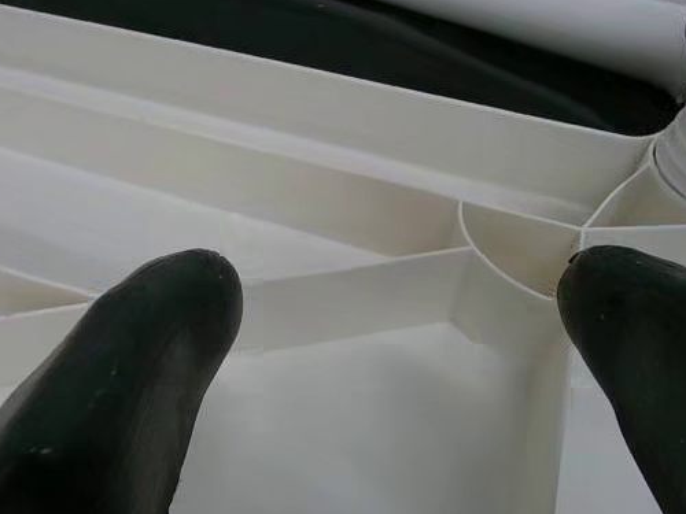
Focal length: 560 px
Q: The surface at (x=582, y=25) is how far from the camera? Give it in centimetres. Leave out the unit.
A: 26.8
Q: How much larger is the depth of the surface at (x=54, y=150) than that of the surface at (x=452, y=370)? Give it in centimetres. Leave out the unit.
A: 6.5
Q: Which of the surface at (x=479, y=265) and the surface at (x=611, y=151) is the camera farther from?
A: surface at (x=611, y=151)
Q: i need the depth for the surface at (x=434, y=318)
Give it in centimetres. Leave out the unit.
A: 17.7
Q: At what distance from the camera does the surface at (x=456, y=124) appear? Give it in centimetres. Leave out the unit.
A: 20.7
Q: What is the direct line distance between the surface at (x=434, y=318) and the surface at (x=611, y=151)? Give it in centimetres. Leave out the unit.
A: 9.1
